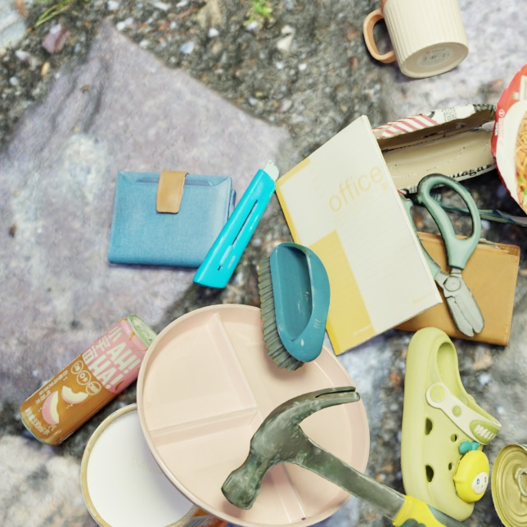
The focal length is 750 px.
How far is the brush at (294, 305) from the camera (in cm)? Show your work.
Opposite edges: (292, 242), (292, 370)
True size parallel to the image plane ≈ 12.8 cm
Apparent size = 370 − 242 = 128 px
Distance = focal length × true size / apparent size = 750 × 12.8 / 128 = 75.0 cm
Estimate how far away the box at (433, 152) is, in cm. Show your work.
Opposite edges: (376, 141), (494, 111)
True size parallel to the image plane ≈ 12.9 cm
Apparent size = √((494 − 376)² + (141 − 111)²) = 122 px
Distance = focal length × true size / apparent size = 750 × 12.9 / 122 = 79.3 cm
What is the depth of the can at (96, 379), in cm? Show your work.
Opposite edges: (29, 433), (152, 329)
True size parallel to the image plane ≈ 16.6 cm
Apparent size = √((152 − 29)² + (433 − 329)²) = 161 px
Distance = focal length × true size / apparent size = 750 × 16.6 / 161 = 77.3 cm
